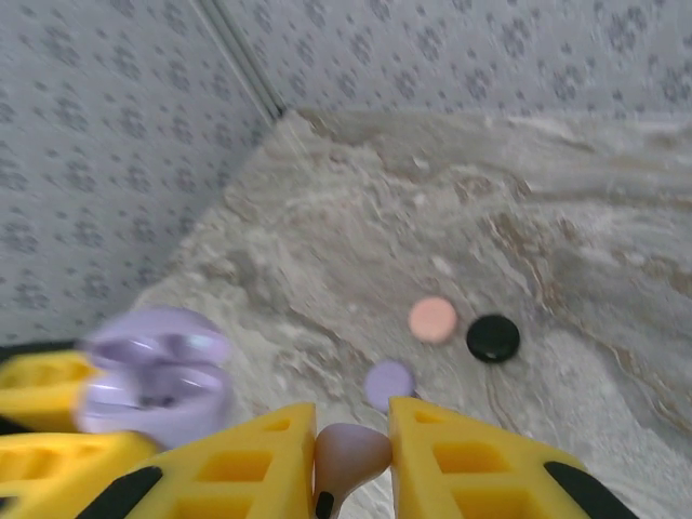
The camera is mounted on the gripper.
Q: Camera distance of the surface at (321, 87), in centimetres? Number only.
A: 76.0
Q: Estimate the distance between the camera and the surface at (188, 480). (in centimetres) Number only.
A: 6.1
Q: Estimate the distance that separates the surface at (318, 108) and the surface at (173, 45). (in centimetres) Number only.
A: 26.2
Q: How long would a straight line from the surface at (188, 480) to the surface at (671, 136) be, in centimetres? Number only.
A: 58.4
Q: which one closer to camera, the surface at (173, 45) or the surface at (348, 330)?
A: surface at (348, 330)
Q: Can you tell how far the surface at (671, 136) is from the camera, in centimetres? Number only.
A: 46.6
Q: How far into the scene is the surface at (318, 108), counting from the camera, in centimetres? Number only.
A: 79.2
